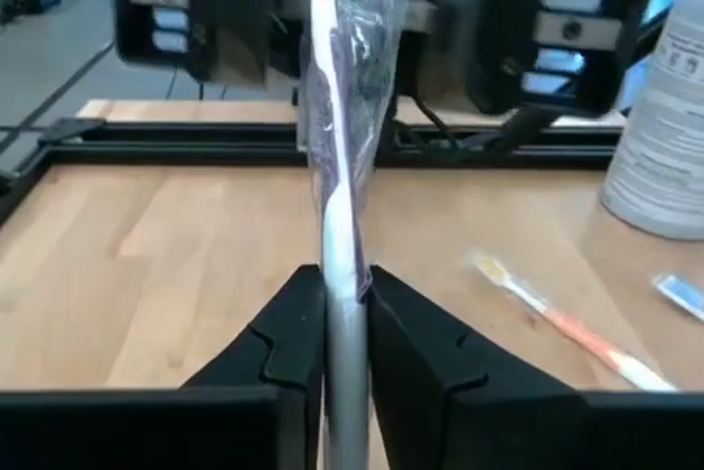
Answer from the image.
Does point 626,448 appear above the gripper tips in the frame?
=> No.
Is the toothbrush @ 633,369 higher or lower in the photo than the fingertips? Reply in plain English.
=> In the photo, the toothbrush @ 633,369 appears lower than the fingertips.
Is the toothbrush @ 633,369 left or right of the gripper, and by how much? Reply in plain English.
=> Compared with the fingertips, the toothbrush @ 633,369 sits off to the side by 216 mm right.
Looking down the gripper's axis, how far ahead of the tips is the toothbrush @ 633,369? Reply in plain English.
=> Moving straight along its axis, the tool tip reaches the level of the toothbrush @ 633,369 after 177 mm.
